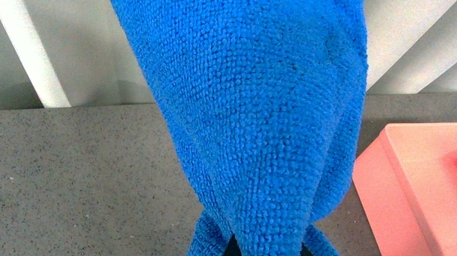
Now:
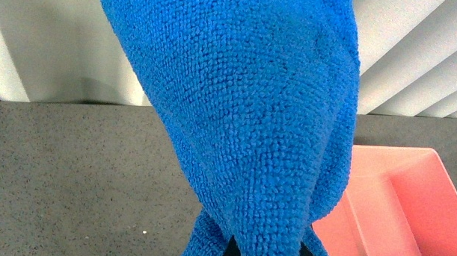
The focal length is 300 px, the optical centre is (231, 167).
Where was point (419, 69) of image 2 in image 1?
out of view
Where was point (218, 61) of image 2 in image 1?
moved
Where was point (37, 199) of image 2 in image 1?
[82, 200]
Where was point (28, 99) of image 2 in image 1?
[69, 104]
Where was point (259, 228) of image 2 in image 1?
moved
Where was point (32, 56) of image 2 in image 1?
[69, 59]
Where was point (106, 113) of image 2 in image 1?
[143, 112]
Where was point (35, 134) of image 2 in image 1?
[77, 137]
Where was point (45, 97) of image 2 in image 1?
[85, 101]
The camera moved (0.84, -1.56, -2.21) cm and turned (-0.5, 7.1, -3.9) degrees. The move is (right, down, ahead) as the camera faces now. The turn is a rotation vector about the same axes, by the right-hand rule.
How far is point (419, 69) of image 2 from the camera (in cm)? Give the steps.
Same point in image 1: out of view, so can't triangulate
Estimated depth ≈ 57.0 cm
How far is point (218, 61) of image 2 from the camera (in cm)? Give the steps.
Same point in image 1: it moved, so can't triangulate
Estimated depth ≈ 8.6 cm
